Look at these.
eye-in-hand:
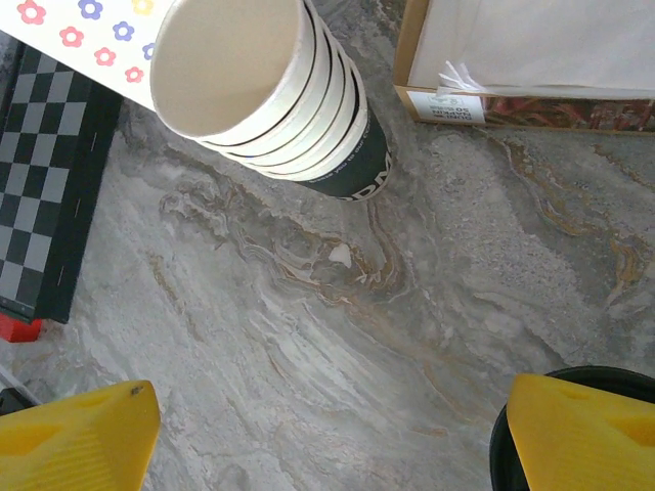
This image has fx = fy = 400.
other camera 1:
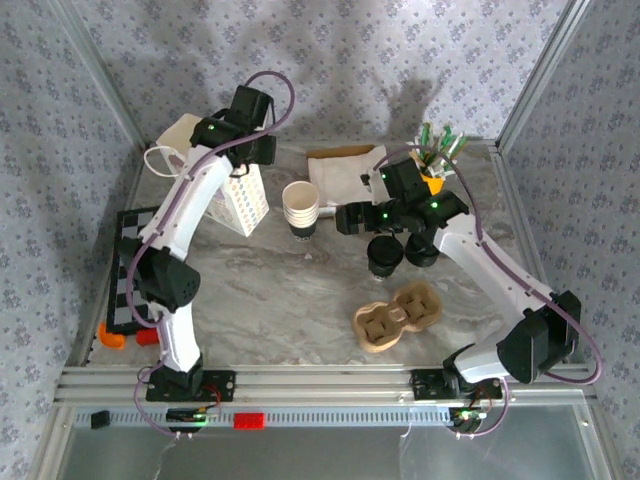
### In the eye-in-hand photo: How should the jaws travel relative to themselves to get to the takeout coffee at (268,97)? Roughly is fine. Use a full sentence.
My fingers reach the takeout coffee at (268,97) once I move 0.03 m to the left, 0.06 m up and 0.10 m forward.

